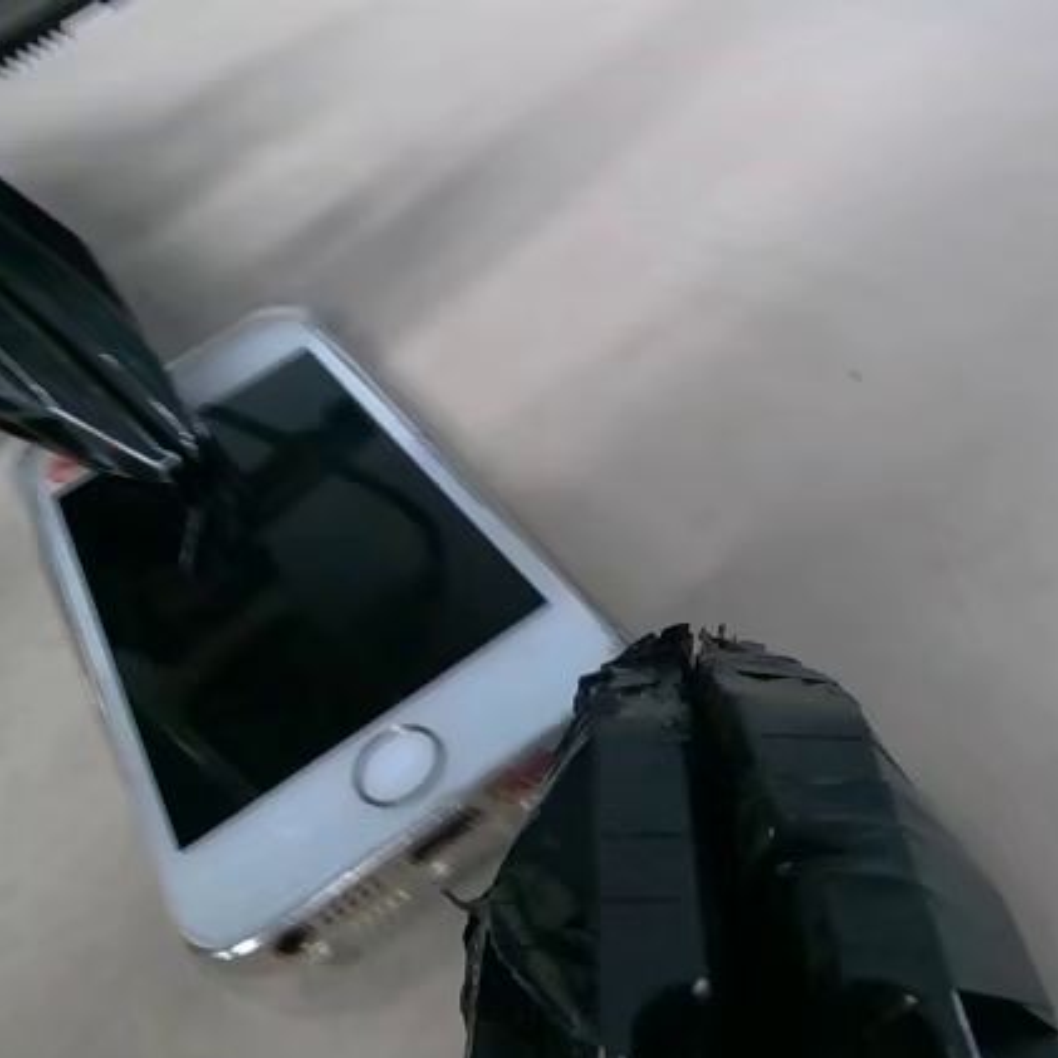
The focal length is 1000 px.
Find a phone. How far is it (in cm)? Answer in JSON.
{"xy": [418, 697], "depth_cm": 11.8}
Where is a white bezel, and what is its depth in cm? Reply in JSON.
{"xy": [257, 868], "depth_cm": 11.0}
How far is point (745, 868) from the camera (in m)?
0.066
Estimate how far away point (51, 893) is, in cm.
12.2
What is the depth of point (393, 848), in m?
0.108
